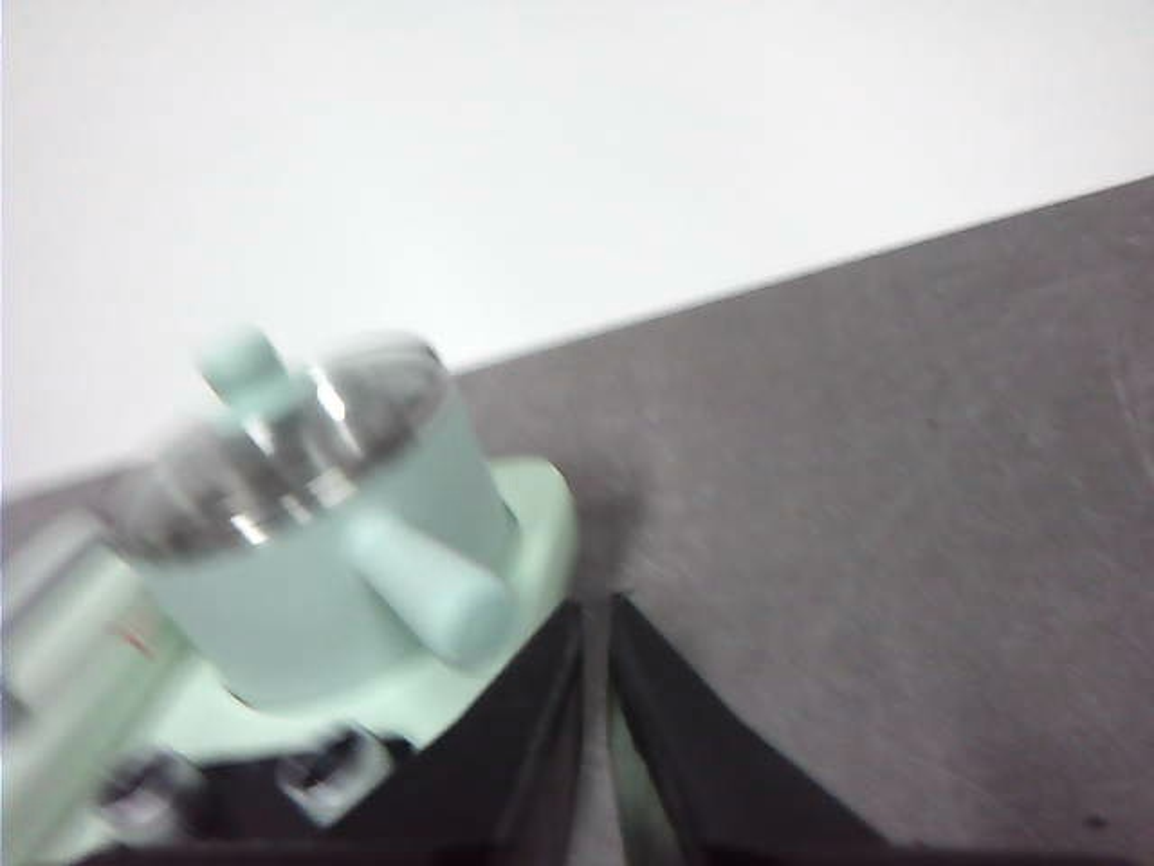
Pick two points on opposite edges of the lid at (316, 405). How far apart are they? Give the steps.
Actual size ≈ 15.2 cm
Edge pixels: (114, 507), (430, 349)
Apparent size = √((430 - 114)² + (507 - 349)²) = 353 px
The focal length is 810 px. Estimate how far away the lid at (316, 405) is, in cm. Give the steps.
Depth = focal length × actual size / apparent size = 810 × 15.2 / 353 = 34.9 cm
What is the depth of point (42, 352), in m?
0.860
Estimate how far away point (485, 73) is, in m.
0.667
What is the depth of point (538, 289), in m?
0.755
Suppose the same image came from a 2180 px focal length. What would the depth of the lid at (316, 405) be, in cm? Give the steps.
Depth = focal length × actual size / apparent size = 2180 × 15.2 / 353 = 93.9 cm
